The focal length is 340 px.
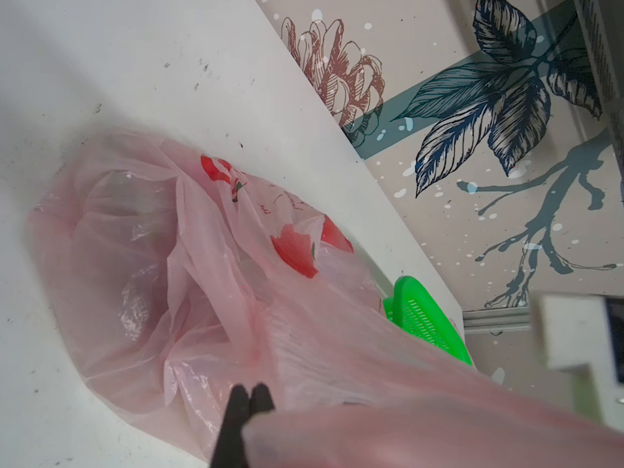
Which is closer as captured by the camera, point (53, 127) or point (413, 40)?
point (53, 127)

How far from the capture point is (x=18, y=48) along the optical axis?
0.21 meters

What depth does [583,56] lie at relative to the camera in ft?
1.86

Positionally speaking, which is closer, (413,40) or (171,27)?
(171,27)

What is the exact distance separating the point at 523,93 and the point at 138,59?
59.9cm

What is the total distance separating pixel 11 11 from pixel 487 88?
2.161ft

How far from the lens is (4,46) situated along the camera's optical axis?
207mm

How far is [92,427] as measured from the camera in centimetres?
21.6

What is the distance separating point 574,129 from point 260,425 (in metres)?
0.75

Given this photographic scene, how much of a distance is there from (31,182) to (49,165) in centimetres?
1.9

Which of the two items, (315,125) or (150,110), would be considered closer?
(150,110)

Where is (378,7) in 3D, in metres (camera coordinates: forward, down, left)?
(0.538, -0.333, -0.100)

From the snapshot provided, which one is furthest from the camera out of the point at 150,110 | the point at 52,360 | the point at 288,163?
the point at 288,163

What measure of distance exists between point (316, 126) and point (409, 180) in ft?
0.89

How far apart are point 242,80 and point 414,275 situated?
1.799 ft

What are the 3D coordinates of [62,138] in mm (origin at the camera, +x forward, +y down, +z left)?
(231, -70, 196)

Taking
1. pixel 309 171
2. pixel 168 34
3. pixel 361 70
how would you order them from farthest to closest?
1. pixel 361 70
2. pixel 309 171
3. pixel 168 34

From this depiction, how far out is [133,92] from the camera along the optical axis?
0.966 ft

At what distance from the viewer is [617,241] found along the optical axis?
79.4 cm

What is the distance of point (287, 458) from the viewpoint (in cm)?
7.5

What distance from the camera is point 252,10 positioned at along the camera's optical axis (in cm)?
50.9

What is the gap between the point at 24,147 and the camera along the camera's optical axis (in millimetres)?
207

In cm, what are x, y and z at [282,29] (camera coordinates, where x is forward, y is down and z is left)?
(56.9, -33.3, 5.3)
